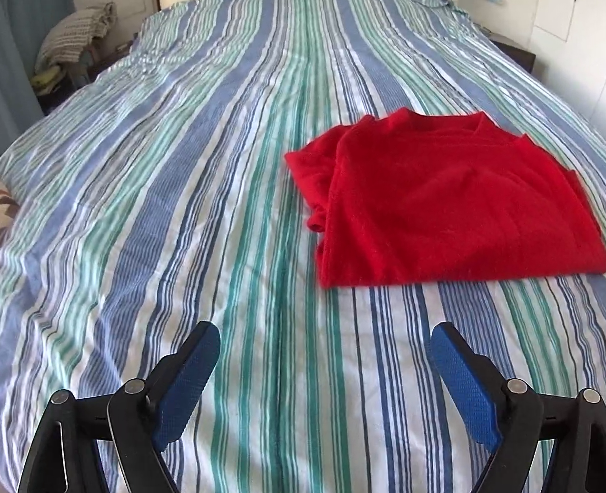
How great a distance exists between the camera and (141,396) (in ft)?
0.213

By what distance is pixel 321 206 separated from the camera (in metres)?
0.265

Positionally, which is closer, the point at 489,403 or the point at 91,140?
the point at 489,403

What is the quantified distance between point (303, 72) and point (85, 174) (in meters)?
0.479

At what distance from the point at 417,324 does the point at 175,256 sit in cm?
23.0

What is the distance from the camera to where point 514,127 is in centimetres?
38.2

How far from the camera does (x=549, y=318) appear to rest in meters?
0.195

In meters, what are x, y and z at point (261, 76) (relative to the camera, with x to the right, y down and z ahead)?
(-0.096, -0.366, 0.558)

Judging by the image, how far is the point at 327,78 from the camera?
52.6cm

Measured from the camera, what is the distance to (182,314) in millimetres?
234

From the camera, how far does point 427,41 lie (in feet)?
2.451

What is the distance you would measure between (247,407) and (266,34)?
3.583 ft

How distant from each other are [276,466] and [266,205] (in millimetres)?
243

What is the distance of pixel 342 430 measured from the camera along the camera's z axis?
0.571ft

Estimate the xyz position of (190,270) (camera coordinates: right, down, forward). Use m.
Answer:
(-0.106, 0.023, 0.261)

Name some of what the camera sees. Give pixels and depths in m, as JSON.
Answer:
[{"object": "red garment", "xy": [447, 210], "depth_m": 0.255}, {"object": "striped bed cover", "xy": [185, 215], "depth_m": 0.304}]

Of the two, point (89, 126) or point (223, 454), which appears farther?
point (89, 126)

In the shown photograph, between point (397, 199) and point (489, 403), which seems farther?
point (397, 199)
